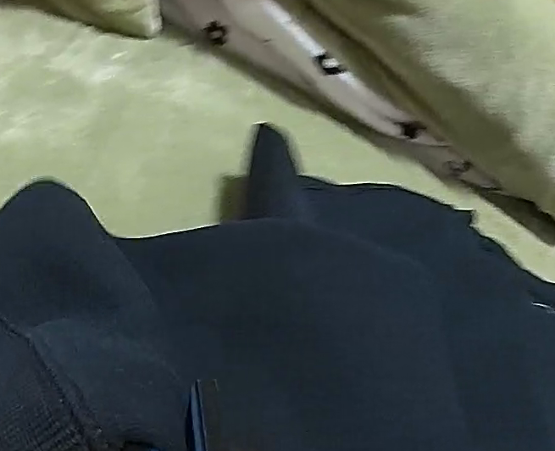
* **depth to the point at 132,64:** 41.2 cm
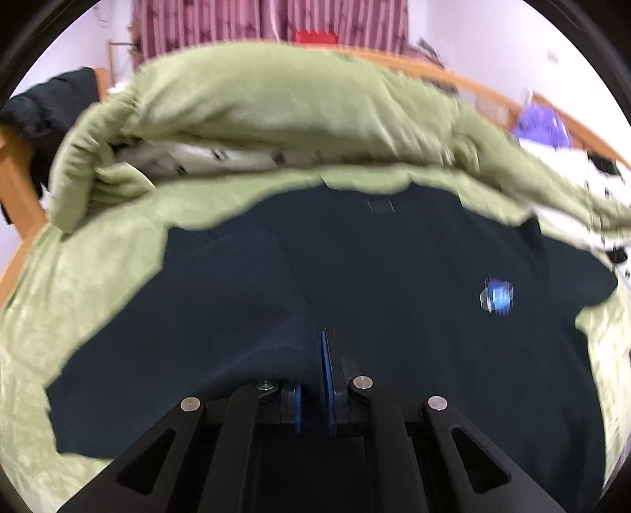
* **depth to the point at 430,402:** 6.2 cm
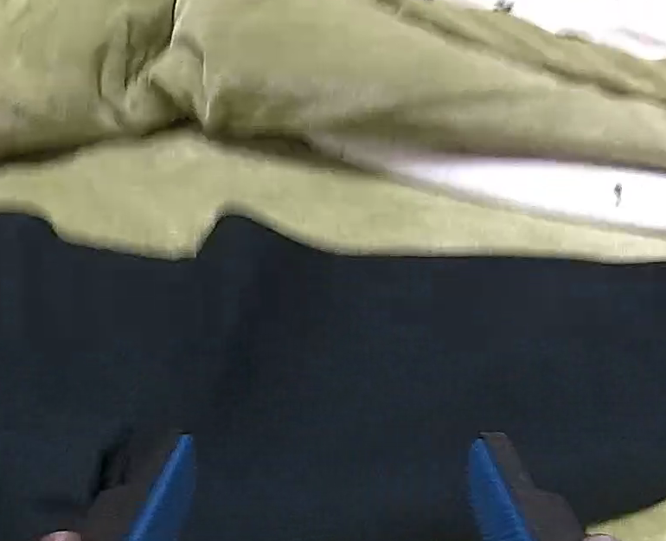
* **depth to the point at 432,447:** 22.2 cm
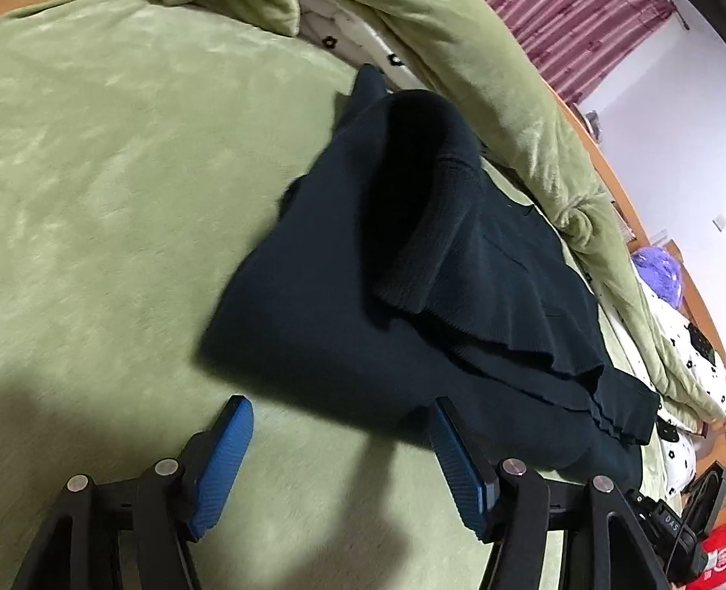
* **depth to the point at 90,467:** 6.2 cm
